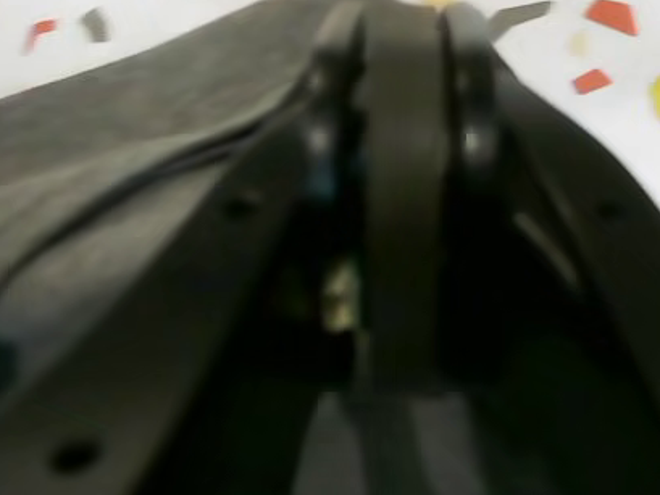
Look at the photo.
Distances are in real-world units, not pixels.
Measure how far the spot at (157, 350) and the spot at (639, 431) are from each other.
A string stretched from the spot at (157, 350) to the spot at (639, 431) would measure 3.7 centimetres.
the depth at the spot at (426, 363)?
From the lens, the spot at (426, 363) is about 10.2 centimetres away.
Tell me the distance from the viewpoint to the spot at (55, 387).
The distance between the lens and the spot at (55, 387) is 6.8 centimetres.
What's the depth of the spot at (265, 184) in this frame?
Relative to the camera, the spot at (265, 184) sits at a depth of 9.0 centimetres.
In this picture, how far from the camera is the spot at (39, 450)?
Relative to the camera, the spot at (39, 450) sits at a depth of 6.2 centimetres.
